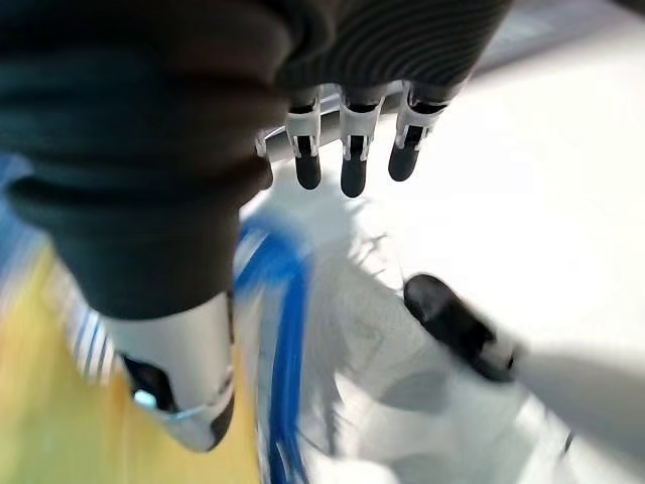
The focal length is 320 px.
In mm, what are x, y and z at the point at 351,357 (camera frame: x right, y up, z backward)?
(74, -169, -536)

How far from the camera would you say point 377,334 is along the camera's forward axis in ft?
1.781

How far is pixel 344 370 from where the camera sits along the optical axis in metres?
0.531

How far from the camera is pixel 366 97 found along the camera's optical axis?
137 millimetres

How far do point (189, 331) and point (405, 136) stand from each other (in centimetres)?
13.9

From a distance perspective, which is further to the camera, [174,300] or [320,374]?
[320,374]

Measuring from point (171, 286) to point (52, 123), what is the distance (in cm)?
3.4

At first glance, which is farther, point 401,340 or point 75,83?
point 401,340

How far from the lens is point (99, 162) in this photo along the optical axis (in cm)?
4.9

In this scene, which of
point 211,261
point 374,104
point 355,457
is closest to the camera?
point 211,261

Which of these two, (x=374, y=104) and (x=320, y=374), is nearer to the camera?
(x=374, y=104)

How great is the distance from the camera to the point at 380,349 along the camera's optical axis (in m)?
0.537

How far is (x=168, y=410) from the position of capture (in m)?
0.084

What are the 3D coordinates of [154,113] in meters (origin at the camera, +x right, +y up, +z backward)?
(-0.022, 0.021, -0.046)

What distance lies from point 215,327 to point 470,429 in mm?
550

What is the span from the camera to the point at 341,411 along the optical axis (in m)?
0.512

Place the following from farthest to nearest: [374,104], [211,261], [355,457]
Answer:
[355,457], [374,104], [211,261]

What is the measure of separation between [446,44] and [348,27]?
0.087ft

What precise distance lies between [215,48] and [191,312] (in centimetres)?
5.1

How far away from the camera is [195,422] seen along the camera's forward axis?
88mm

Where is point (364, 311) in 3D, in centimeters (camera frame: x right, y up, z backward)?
(9.9, -9.4, -55.4)

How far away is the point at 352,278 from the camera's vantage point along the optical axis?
1.862 feet

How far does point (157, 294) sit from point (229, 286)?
0.016 metres
